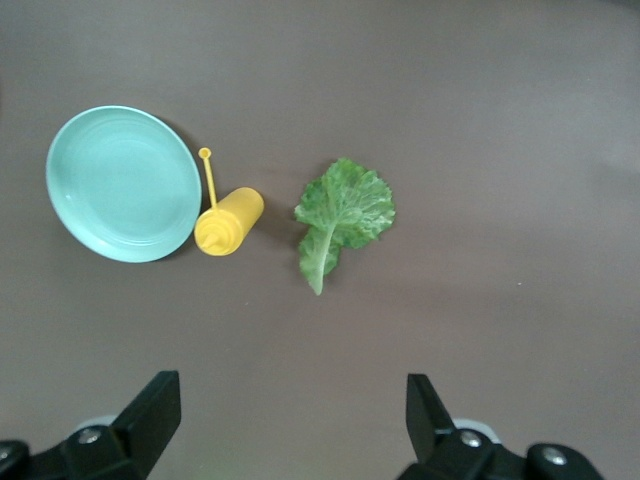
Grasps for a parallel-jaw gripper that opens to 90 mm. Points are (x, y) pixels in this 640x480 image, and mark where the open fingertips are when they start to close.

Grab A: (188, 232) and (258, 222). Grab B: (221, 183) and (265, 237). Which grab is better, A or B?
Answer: A

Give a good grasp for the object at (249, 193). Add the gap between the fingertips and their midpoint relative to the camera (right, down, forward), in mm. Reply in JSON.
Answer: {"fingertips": [[200, 201], [246, 253]], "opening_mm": 69, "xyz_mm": [-100, -14, 393]}

